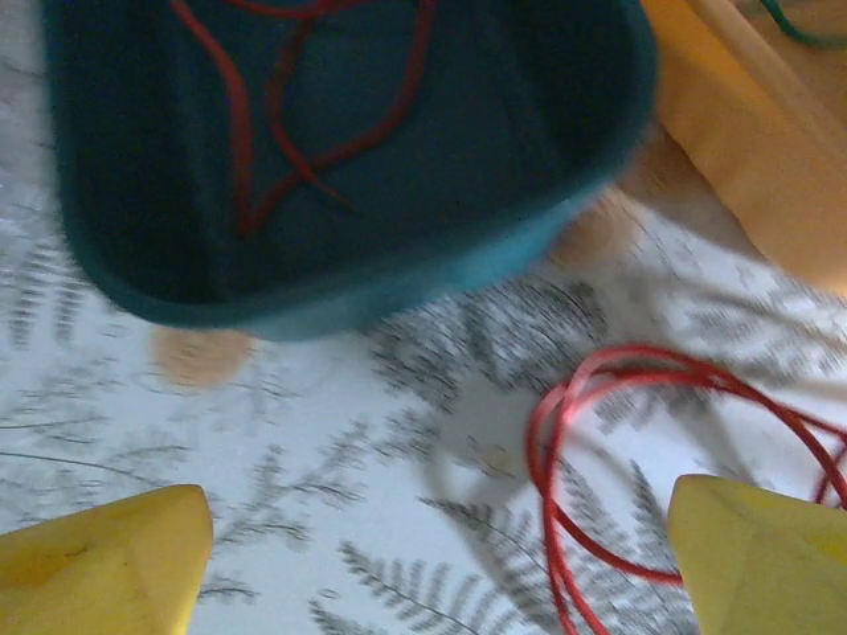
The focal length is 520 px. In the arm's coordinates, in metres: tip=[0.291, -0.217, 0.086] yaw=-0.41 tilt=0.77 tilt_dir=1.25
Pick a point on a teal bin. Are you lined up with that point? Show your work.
Teal bin: pixel (531, 113)
Going straight down, the gripper lands at: (457, 498)
Offset right in the image ≈ 0.033 m
Offset up in the image ≈ 0.140 m
Image right, in the arm's axes = (cos(yaw), sin(yaw)) = (cos(-0.41), sin(-0.41)) = (0.917, -0.399)
Image up, in the arm's axes = (-sin(yaw), cos(yaw)) = (0.399, 0.917)
Move = offset right × image right + offset up × image up = 0.033 × (0.917, -0.399) + 0.140 × (0.399, 0.917) = (0.086, 0.115) m
Goal = tip + move = (0.291, -0.217) + (0.086, 0.115) = (0.377, -0.102) m
Distance to move = √(0.086² + 0.115²) = 0.144 m
Lined up (within 0.02 m)? 0.144 ≥ 0.02, so no
